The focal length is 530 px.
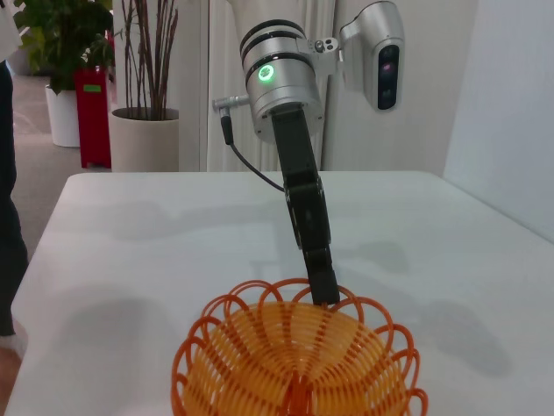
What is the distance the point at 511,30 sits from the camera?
29.42 inches

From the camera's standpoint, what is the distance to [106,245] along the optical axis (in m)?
0.593

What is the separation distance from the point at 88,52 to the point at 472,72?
2.637m

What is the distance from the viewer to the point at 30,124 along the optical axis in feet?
12.874

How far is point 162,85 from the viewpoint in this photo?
2472mm

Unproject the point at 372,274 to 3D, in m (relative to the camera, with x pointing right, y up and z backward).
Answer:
(0.100, -0.070, -0.558)

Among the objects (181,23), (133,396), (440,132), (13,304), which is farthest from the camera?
(181,23)

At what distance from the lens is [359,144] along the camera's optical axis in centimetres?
144.5

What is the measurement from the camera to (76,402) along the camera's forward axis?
0.357 meters

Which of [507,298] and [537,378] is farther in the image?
[507,298]

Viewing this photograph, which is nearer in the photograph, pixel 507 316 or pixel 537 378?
pixel 537 378

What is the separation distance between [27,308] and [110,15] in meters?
2.702

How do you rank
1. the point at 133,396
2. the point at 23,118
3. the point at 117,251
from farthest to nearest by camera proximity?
the point at 23,118 > the point at 117,251 > the point at 133,396

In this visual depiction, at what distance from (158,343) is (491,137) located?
23.41 inches

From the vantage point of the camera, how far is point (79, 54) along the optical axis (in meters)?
2.971

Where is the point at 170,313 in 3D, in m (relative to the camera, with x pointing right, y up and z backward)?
(-0.093, -0.092, -0.465)

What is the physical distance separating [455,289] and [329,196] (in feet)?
0.974

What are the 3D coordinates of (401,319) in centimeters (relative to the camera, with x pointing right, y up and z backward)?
(11.2, -10.0, -47.5)

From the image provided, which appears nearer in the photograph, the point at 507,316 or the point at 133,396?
the point at 133,396

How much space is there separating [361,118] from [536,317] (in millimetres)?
990

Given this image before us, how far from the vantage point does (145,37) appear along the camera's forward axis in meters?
2.392

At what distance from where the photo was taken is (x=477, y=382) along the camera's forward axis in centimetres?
39.8

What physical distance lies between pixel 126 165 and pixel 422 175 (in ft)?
6.235
